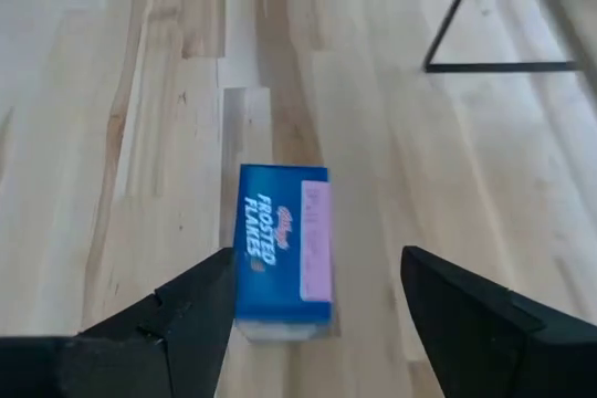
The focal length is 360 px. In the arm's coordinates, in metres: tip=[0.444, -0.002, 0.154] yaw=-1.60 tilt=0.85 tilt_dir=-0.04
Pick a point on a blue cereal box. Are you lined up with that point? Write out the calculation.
Blue cereal box: at (281, 233)
Going straight down, the gripper lands at: (314, 292)
Offset right in the picture: about -0.014 m
Offset up in the picture: about 0.025 m
Picture right, in the arm's axes = (cos(yaw), sin(yaw)) = (cos(-1.60), sin(-1.60)) = (-0.029, -1.000)
Picture up, in the arm's axes = (-sin(yaw), cos(yaw)) = (1.000, -0.029)
Move = offset right * picture right + offset up * picture up = -0.014 * (-0.029, -1.000) + 0.025 * (1.000, -0.029) = (0.025, 0.013) m
New position = tip + move = (0.444, -0.002) + (0.025, 0.013) = (0.469, 0.011) m
Length of the move = sqrt(0.025^2 + 0.013^2) = 0.028 m
Lined up (within 0.02 m)? 0.028 >= 0.02, so no
